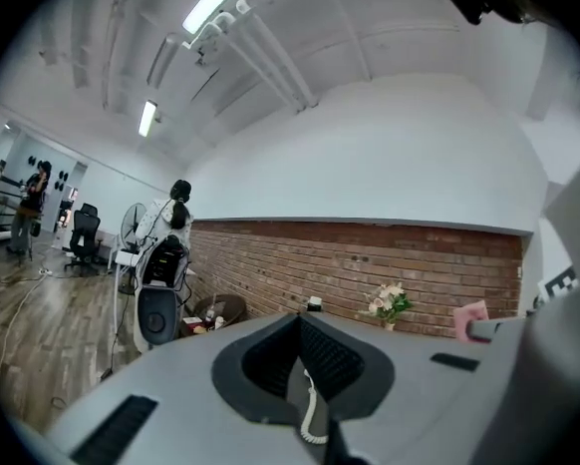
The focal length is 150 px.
which is nearer, the point at [391, 167] or the point at [277, 240] -> The point at [391, 167], it seems.
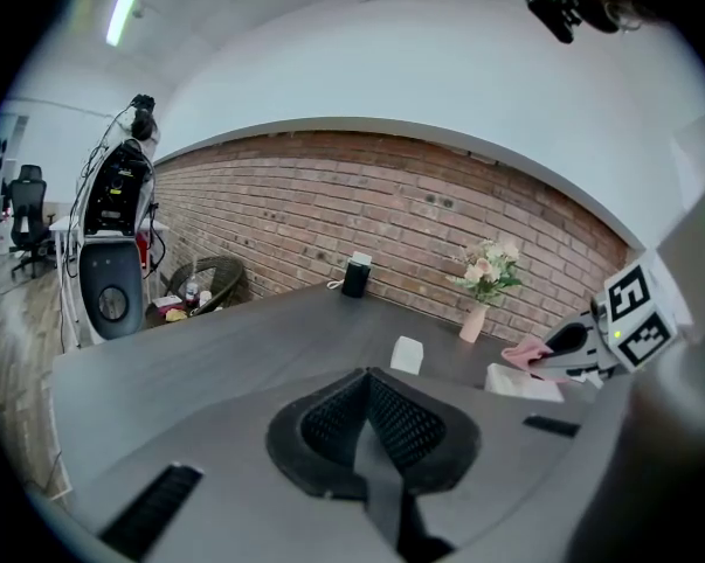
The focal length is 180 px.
which is nearer, the point at [221, 319] or the point at [401, 314] -> The point at [221, 319], it seems.
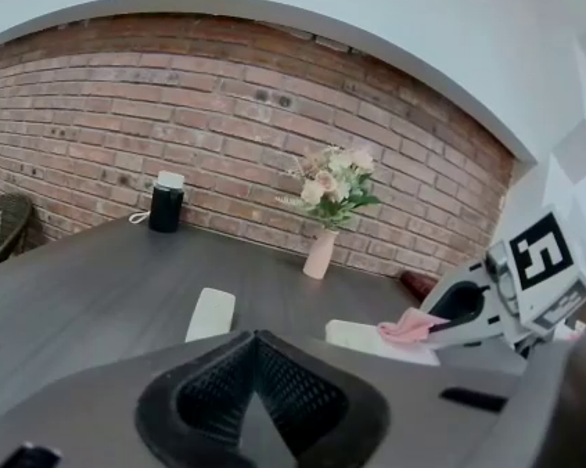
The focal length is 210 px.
which is nearer, the point at [229, 338] or the point at [351, 57] -> The point at [229, 338], it seems.
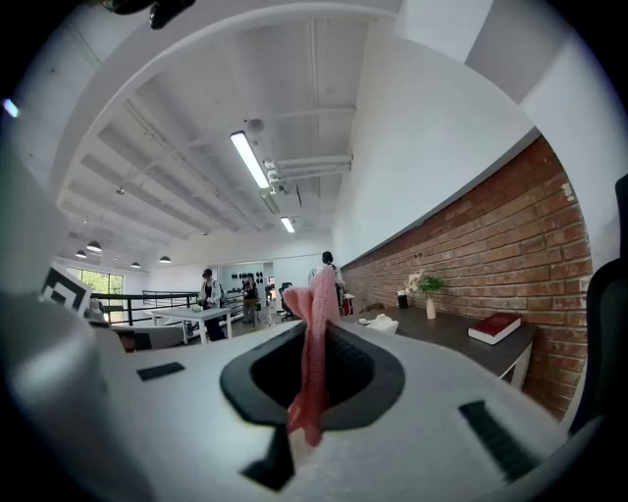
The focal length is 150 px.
which is nearer, the point at [419, 193] or the point at [182, 245] -> The point at [419, 193], it seems.
